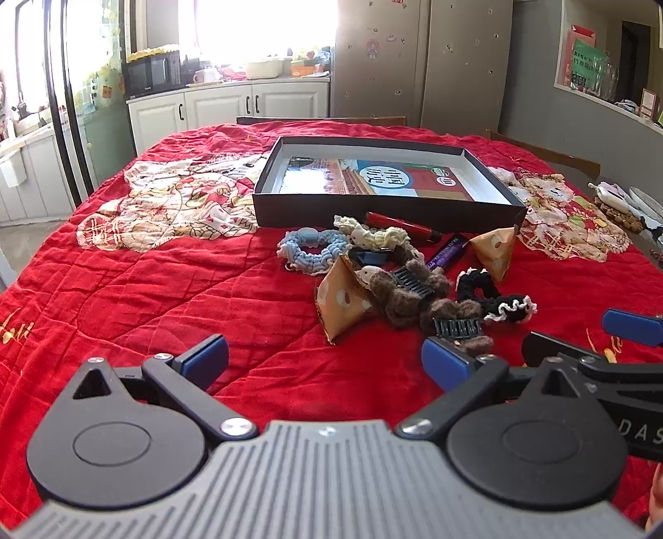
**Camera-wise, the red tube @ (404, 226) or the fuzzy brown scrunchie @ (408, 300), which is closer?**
the fuzzy brown scrunchie

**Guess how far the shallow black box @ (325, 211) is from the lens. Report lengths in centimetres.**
31.7 cm

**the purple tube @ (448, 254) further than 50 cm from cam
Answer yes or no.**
no

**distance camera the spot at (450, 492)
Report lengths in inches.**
1.5 in

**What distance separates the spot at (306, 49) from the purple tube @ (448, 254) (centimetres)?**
192.0 cm

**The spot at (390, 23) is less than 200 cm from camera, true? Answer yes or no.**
yes

